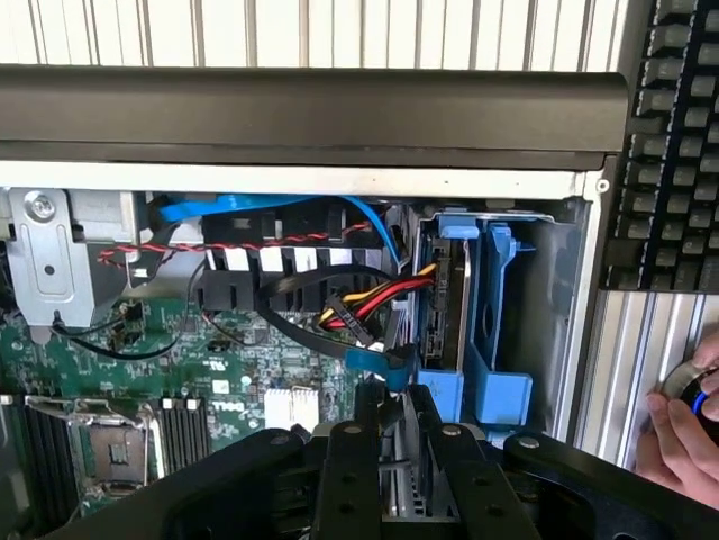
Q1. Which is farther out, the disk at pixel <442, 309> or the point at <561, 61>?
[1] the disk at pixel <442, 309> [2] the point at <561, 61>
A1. 2

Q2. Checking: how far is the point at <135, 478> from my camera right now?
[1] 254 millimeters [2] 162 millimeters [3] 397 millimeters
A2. 3

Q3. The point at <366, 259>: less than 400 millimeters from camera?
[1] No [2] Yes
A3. 2

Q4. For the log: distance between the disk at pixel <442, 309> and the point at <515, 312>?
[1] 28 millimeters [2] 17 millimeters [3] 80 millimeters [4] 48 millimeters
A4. 3

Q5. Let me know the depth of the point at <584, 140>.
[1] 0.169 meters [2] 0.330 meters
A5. 1

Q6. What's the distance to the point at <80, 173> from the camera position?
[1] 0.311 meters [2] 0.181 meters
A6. 2

